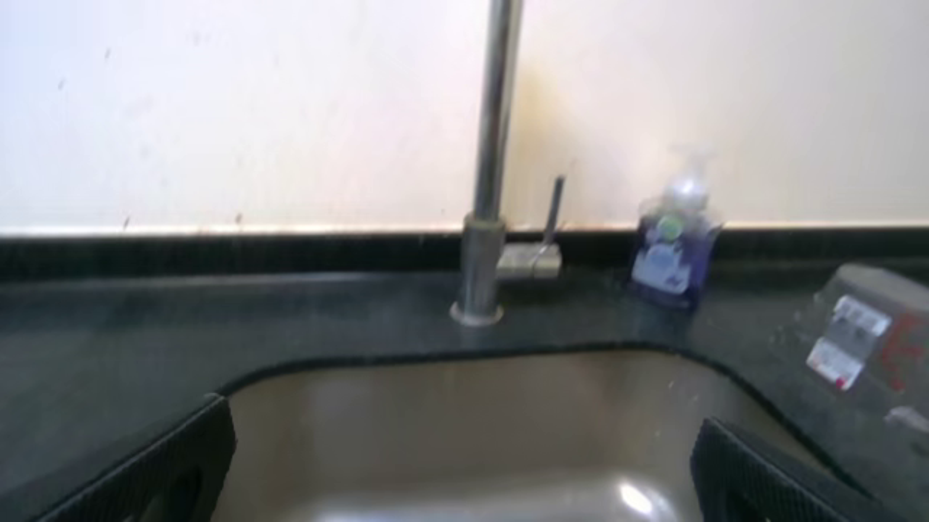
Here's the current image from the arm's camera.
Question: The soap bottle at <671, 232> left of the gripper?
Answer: nope

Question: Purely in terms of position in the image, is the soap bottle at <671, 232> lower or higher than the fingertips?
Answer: The soap bottle at <671, 232> is higher in the image.

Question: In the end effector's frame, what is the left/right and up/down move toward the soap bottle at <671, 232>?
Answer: The in-plane displacement from the gripper axis to the soap bottle at <671, 232> amounts to 0.191 meters right and 0.109 meters down.

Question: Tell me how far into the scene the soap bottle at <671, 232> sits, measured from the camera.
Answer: From where the picture was taken, the soap bottle at <671, 232> is about 0.448 meters away.

